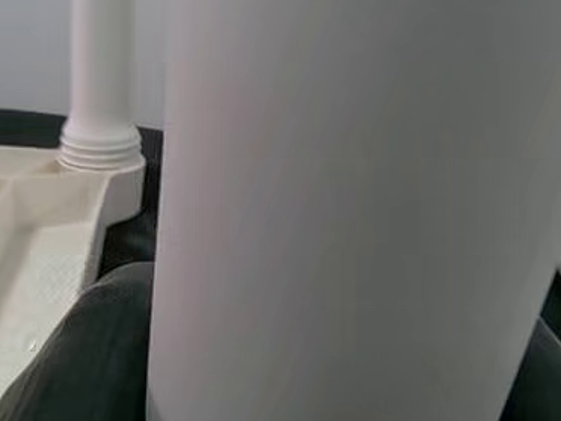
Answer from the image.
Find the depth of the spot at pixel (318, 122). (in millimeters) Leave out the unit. 55
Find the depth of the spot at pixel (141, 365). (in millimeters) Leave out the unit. 62
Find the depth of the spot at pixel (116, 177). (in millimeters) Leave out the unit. 369
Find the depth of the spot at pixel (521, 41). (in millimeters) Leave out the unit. 53
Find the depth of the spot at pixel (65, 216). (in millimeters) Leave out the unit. 361
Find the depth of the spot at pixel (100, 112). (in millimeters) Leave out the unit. 367
